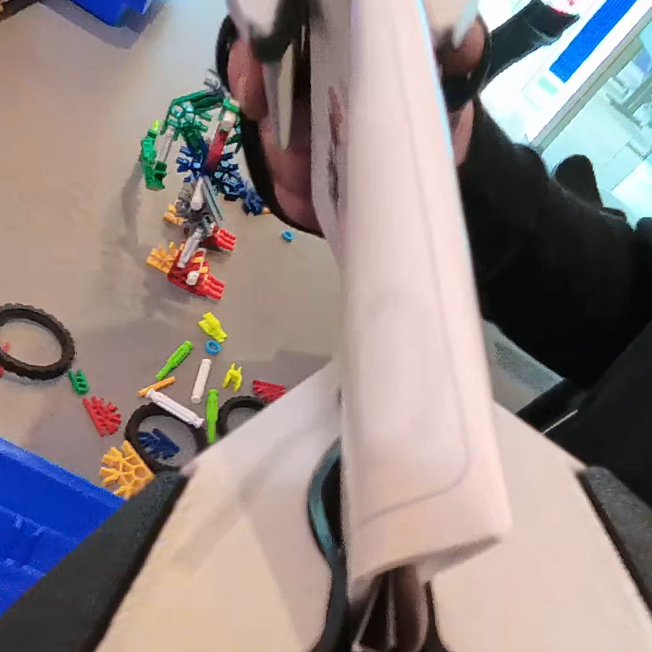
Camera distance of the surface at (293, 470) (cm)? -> 9.4 cm.
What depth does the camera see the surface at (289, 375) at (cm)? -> 45.9 cm.
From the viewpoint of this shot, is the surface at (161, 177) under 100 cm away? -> Yes.
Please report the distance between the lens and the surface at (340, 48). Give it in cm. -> 12.9 cm.
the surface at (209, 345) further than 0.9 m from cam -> No.
